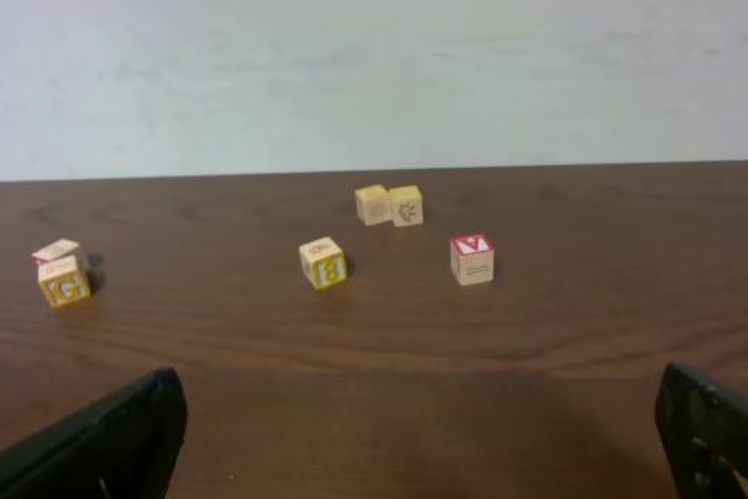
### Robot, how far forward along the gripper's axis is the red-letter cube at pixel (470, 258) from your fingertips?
approx. 27.2 centimetres

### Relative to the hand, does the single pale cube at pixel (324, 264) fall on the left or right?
left

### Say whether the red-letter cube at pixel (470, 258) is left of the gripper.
no

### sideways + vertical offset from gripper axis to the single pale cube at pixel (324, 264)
7.4 centimetres to the left and 11.9 centimetres down

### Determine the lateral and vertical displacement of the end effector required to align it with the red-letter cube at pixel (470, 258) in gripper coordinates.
4.6 centimetres to the right and 10.8 centimetres down

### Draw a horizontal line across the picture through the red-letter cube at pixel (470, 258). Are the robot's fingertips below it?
yes

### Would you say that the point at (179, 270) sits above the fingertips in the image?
yes

